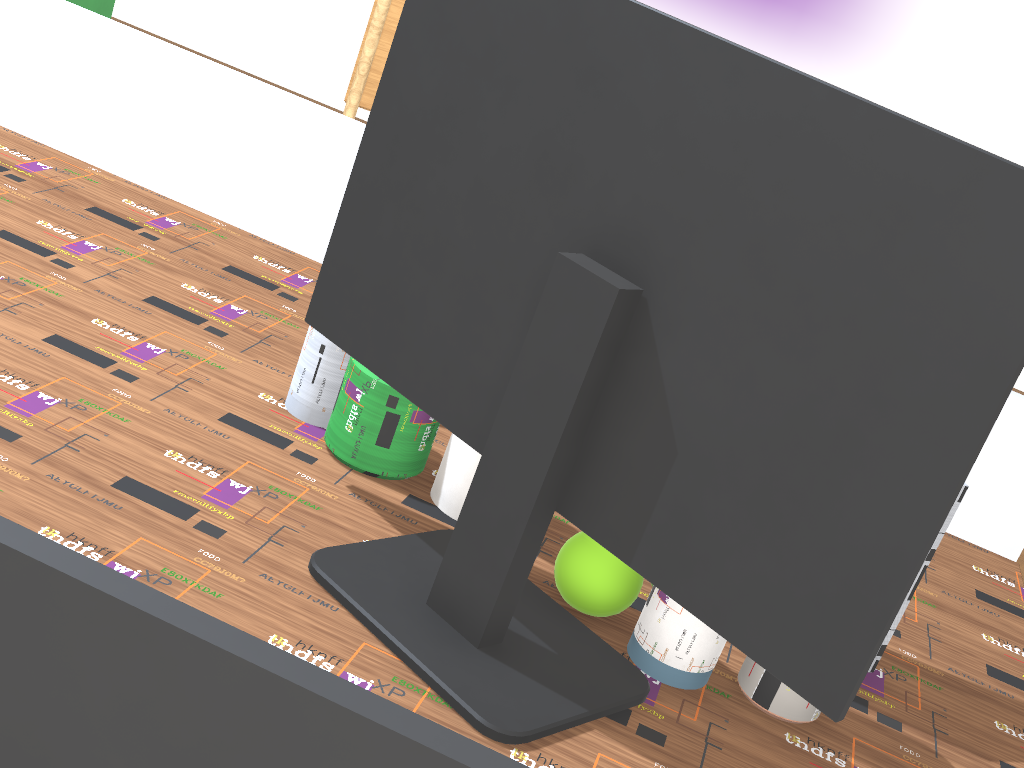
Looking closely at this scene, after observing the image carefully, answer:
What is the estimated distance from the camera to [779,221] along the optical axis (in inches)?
31.98

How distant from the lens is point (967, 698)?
1163 millimetres

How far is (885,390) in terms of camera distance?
0.771 meters

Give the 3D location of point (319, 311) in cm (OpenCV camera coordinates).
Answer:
(-15.0, -5.6, 108.5)

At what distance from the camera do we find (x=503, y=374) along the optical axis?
0.959 metres

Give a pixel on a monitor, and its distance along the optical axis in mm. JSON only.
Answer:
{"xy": [662, 344], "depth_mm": 870}

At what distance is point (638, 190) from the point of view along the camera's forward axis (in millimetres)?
879

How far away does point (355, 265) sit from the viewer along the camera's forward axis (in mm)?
1056

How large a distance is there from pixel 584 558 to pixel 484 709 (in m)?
0.188

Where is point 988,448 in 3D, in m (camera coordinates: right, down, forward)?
(0.531, 0.072, 1.553)

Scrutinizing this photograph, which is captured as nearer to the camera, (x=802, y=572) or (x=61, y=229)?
(x=802, y=572)

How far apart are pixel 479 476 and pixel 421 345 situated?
123 mm

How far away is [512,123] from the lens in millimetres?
947

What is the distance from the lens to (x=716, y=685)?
1.036m

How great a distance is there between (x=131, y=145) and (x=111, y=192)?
140 mm

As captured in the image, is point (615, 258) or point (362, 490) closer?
point (615, 258)

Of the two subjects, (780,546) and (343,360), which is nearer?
(780,546)

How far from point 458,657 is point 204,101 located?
0.980 m
